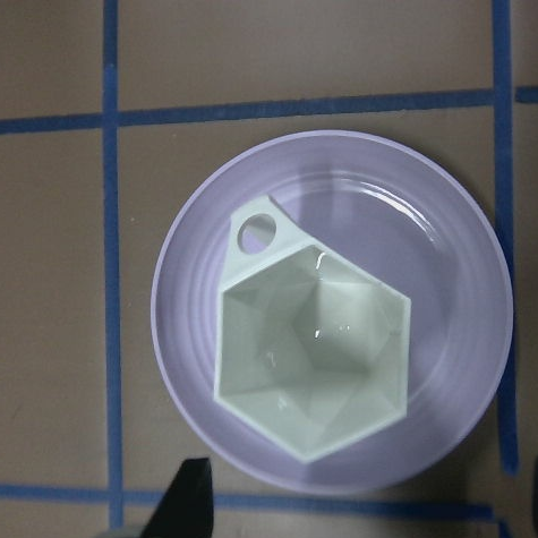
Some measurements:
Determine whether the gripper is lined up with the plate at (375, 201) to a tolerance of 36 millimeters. No.
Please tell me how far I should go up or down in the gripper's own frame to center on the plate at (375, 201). Up: 84 millimeters.
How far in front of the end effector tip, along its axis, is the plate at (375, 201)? 148 millimeters.
